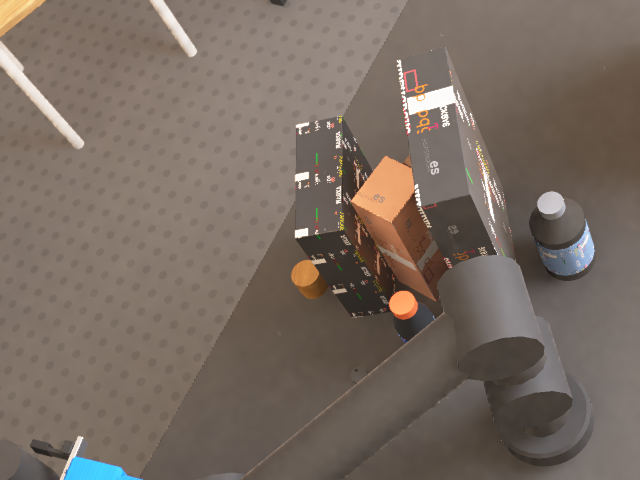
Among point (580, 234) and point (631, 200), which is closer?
point (580, 234)

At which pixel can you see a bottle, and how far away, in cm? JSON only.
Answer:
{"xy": [562, 237], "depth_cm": 140.4}

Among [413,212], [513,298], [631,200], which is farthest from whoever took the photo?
[631,200]

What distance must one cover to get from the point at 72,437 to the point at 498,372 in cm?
173.0

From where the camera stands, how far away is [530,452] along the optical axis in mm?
1357

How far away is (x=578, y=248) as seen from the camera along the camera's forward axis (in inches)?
56.20

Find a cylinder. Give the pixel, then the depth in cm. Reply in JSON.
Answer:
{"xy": [308, 280], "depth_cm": 156.8}

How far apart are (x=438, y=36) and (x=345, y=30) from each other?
132.2 centimetres

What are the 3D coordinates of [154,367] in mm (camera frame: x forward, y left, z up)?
(2734, 372, -287)

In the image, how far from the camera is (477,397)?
1.449 metres

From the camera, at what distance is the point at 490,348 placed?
3.716 ft

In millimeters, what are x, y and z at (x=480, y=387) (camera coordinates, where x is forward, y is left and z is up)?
(1454, -192, -177)

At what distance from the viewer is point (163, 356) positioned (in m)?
2.740

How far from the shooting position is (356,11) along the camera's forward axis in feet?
10.038

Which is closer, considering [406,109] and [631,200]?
[406,109]

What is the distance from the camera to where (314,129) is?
57.42 inches

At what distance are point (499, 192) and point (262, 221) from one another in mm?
1355

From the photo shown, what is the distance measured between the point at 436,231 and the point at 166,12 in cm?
190.4

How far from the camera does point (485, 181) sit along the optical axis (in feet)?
4.596
